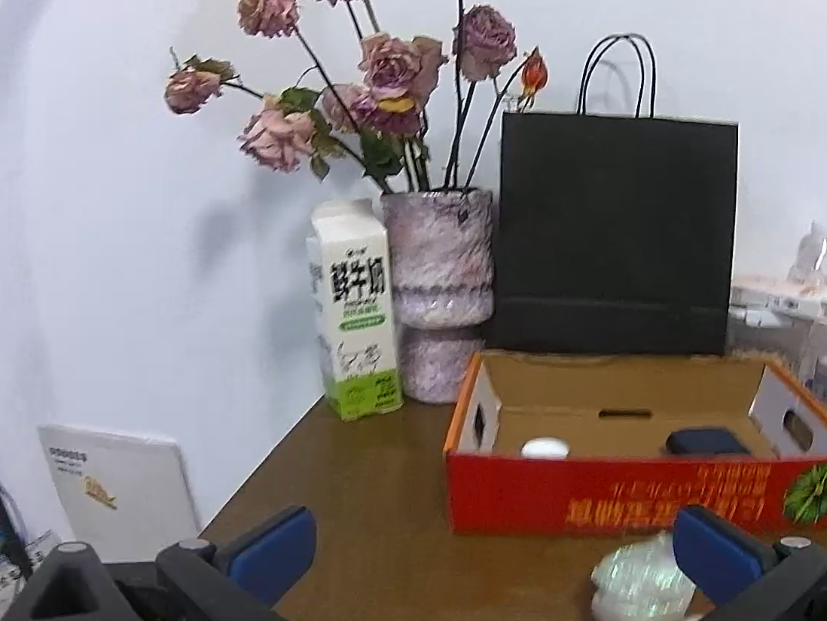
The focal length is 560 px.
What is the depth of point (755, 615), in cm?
7.0
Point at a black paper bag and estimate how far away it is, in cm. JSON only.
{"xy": [617, 214], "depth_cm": 56.5}
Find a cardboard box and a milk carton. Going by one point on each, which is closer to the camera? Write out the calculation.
Cardboard box: pixel (617, 411), depth ≈ 61.6 cm
Milk carton: pixel (349, 244), depth ≈ 55.6 cm
Depths: 55.6 < 61.6
Answer: milk carton
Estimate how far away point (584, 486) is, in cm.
39.3
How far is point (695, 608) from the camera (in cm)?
33.0
